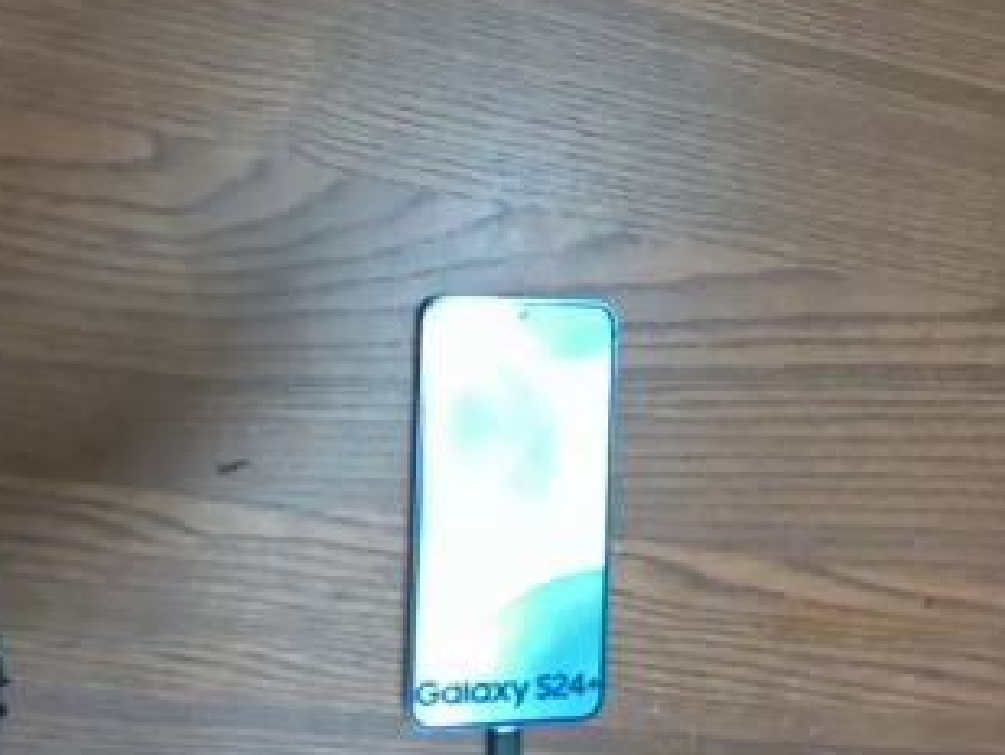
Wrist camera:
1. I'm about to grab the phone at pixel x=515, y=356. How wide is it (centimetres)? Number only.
7.4
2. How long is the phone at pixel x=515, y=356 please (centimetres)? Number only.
15.5
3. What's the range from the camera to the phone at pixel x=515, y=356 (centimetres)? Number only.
39.2
